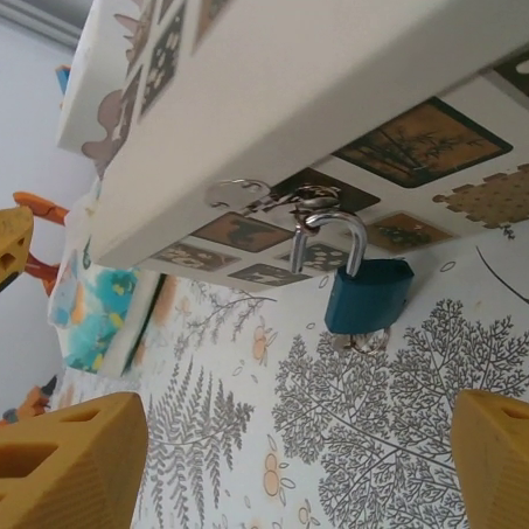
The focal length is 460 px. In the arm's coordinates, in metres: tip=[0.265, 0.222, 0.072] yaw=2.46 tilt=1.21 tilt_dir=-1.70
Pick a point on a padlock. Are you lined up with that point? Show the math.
Padlock: at (370, 297)
Spot straight below the gripper: (482, 429)
Gap right in the image ≈ -0.018 m
Gap up in the image ≈ 0.040 m
Image right, in the arm's axes = (cos(yaw), sin(yaw)) = (cos(2.46), sin(2.46)) = (-0.777, 0.630)
Image up, in the arm's axes = (-sin(yaw), cos(yaw)) = (-0.630, -0.777)
Move = gap right × image right + gap up × image up = -0.018 × (-0.777, 0.630) + 0.040 × (-0.630, -0.777) = (-0.011, -0.042) m
Goal = tip + move = (0.265, 0.222) + (-0.011, -0.042) = (0.254, 0.180) m
Distance to move = √((-0.011)² + (-0.042)²) = 0.043 m
Lined up (within 0.02 m)? 0.043 ≥ 0.02, so no
